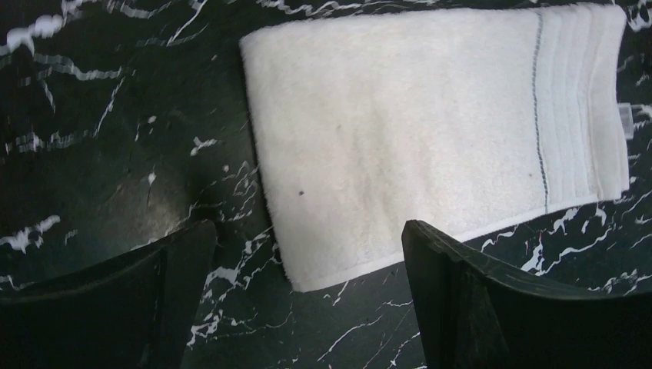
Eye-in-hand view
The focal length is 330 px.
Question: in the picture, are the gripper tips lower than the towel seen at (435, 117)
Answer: Yep

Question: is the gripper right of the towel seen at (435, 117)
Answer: Nope

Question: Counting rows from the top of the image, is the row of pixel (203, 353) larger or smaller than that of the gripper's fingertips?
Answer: Larger

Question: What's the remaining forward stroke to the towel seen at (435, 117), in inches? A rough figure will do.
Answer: 4 inches

